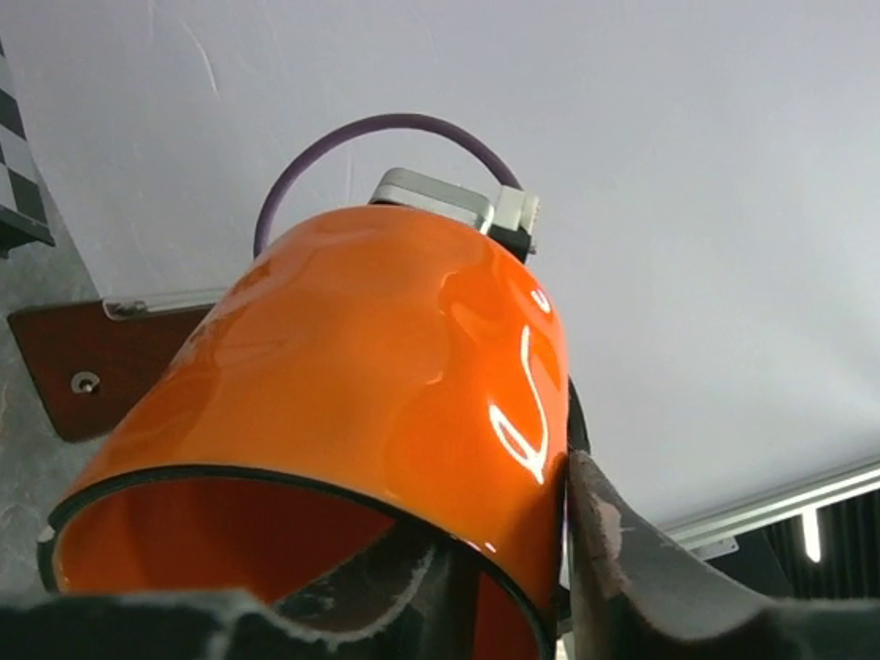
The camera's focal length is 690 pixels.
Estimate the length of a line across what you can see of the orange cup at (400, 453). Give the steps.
Real size ≈ 7.2 cm
Opposite edges: (163, 376), (560, 505)
Size in pixels = √((560 - 163)² + (505 - 376)²) = 417 px
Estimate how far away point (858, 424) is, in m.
0.909
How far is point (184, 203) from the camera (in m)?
0.675
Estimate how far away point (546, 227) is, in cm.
74.9
